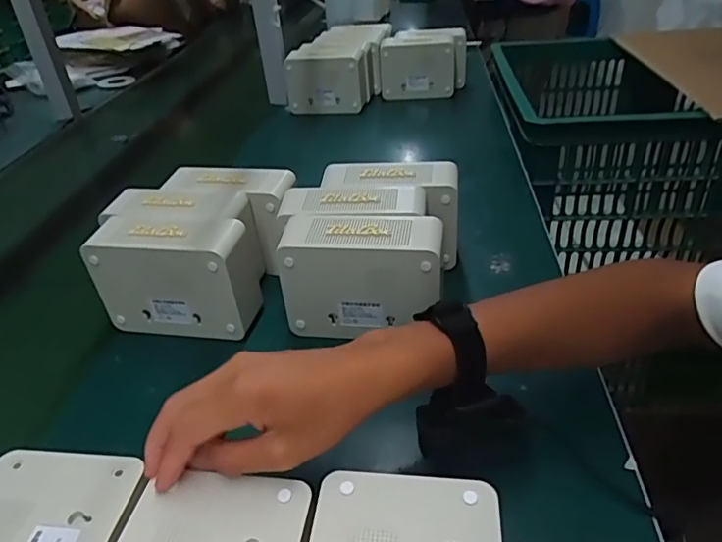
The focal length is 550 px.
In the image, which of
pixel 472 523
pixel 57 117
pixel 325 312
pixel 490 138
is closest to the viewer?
pixel 472 523

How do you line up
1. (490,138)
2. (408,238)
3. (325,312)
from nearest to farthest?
(408,238), (325,312), (490,138)

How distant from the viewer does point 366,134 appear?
3.277 feet

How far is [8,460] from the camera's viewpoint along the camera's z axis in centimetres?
35.5

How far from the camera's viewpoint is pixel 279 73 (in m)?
0.985

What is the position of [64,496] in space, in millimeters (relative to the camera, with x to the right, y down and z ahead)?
(-179, 136, 331)

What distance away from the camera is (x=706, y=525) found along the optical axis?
0.933 meters

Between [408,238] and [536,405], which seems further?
[408,238]

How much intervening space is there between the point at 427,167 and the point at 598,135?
341 mm

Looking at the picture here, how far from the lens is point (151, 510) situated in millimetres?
320

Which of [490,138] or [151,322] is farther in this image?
[490,138]

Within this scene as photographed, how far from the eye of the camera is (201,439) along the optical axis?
1.039 ft

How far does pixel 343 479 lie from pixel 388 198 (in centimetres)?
26.1

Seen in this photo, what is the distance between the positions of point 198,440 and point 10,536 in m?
0.119

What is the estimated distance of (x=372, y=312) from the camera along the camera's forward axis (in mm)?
484

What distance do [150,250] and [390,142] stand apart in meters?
0.617

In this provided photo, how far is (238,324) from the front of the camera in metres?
0.503

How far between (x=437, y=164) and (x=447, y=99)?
532 millimetres

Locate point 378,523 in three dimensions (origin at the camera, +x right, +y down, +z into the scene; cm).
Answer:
(1.0, 14.0, 30.5)

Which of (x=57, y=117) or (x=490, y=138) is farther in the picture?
(x=57, y=117)

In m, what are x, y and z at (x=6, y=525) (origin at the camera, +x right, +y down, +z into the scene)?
(-0.206, 0.148, 0.319)

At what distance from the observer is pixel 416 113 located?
1014mm

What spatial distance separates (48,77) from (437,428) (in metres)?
1.051
